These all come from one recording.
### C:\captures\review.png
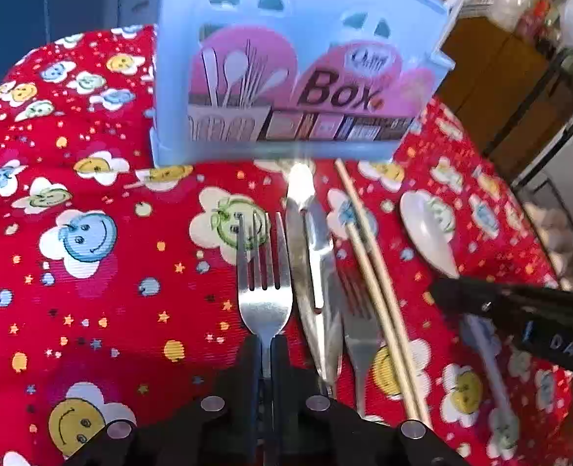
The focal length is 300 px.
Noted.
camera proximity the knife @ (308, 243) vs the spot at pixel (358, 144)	The knife @ (308, 243)
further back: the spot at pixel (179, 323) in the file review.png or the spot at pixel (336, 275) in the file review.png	The spot at pixel (336, 275) in the file review.png
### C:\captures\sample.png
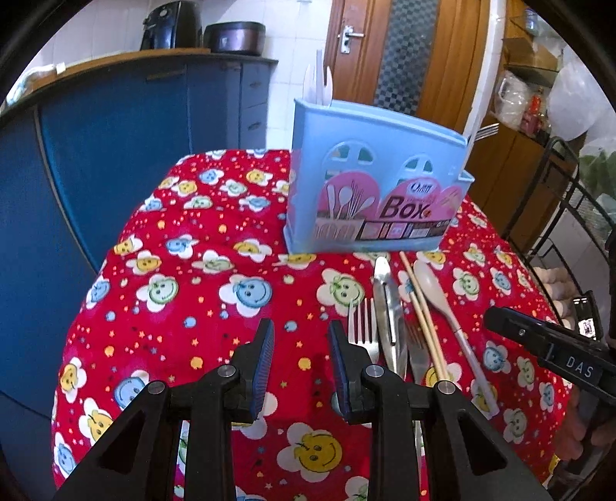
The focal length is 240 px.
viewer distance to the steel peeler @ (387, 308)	18.2 centimeters
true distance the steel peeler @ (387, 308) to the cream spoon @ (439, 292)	6.5 centimeters
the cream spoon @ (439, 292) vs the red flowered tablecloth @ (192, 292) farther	The cream spoon
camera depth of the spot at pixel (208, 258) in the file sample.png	21.8 centimeters
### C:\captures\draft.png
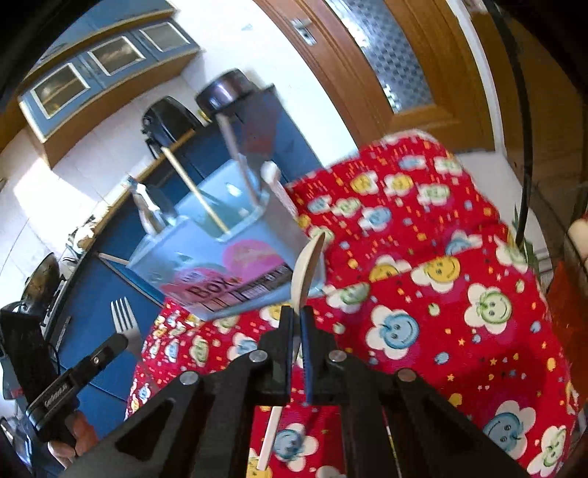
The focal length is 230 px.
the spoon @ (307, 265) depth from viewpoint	12.6 centimeters
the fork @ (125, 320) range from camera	17.1 centimeters
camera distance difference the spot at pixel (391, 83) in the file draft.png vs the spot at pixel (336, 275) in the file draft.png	60.3 centimeters
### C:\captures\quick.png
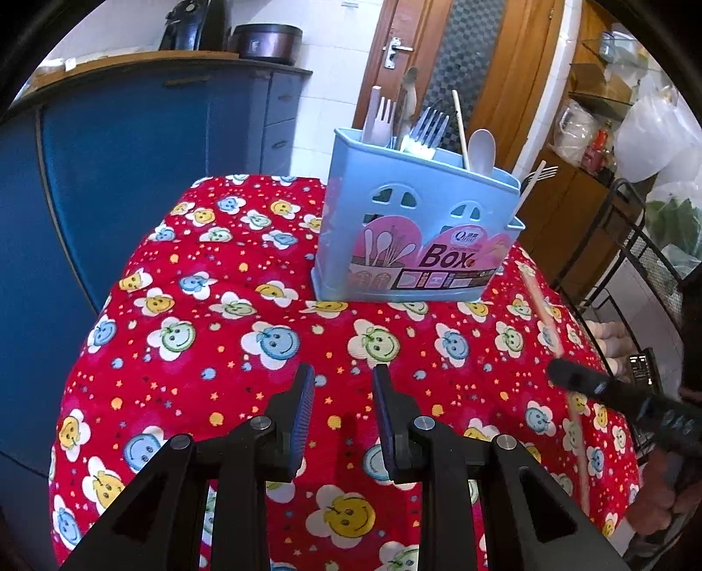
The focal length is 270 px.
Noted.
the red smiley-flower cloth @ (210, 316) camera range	18.9 centimeters
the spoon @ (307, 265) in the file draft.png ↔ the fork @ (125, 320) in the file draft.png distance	19.1 centimeters
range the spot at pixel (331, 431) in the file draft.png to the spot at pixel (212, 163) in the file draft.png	92.8 centimeters
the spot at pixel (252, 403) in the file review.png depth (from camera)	7.5 centimeters
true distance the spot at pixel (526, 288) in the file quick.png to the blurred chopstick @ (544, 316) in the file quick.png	7.2 centimeters
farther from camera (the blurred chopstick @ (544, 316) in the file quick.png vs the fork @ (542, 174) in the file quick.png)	The blurred chopstick
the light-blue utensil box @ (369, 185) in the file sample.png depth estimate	17.4 centimeters
